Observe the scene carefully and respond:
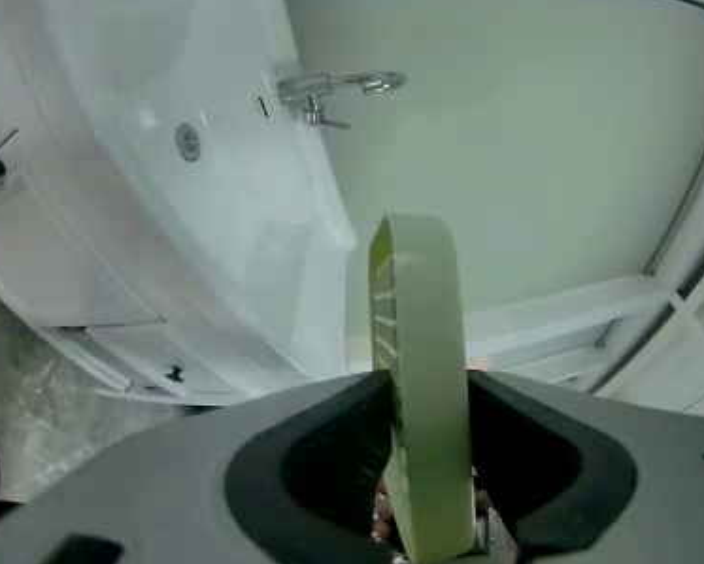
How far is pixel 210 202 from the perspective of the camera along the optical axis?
542 millimetres

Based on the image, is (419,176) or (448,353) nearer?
(448,353)

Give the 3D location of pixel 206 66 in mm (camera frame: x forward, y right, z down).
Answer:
(429, -289, -371)

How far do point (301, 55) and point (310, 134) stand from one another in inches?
9.23

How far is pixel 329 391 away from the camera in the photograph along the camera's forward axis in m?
0.097

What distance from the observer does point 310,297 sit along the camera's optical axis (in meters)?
0.643

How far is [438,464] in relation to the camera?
0.089 meters

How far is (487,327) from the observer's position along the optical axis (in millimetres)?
1457

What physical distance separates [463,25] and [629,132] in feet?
2.504

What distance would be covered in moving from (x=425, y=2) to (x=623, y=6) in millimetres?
619

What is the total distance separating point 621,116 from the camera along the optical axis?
1.939ft

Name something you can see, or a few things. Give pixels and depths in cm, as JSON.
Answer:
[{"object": "soap dish", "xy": [416, 319], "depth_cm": 9.5}]

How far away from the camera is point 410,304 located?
0.313 ft

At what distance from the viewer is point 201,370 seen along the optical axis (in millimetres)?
488

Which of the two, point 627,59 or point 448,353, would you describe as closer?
point 448,353

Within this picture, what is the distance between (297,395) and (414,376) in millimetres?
38

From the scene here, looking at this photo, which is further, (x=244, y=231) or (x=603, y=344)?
(x=603, y=344)

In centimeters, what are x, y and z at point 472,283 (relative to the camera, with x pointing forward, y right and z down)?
(131.1, 58.3, 2.1)
